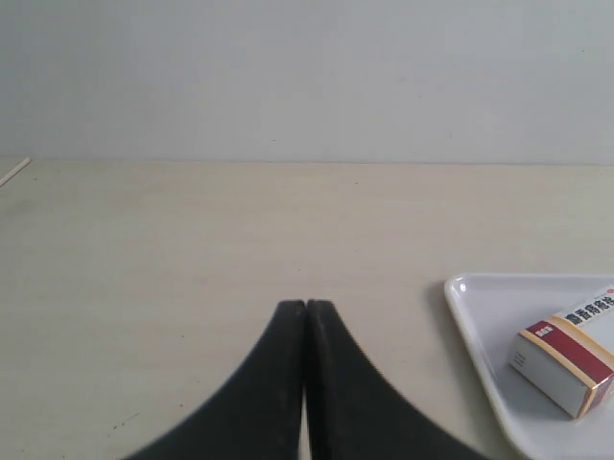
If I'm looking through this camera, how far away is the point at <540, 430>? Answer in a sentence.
That's 31.3 cm.
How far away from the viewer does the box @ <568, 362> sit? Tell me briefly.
31.9 cm from the camera.
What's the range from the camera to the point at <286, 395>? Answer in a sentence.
I'd estimate 7.5 cm.
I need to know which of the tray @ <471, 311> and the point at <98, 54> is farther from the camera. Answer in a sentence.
I'd go with the point at <98, 54>.
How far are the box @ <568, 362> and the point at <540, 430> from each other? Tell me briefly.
roughly 4.8 cm
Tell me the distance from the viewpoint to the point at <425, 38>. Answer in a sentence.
The depth is 60.9 cm.
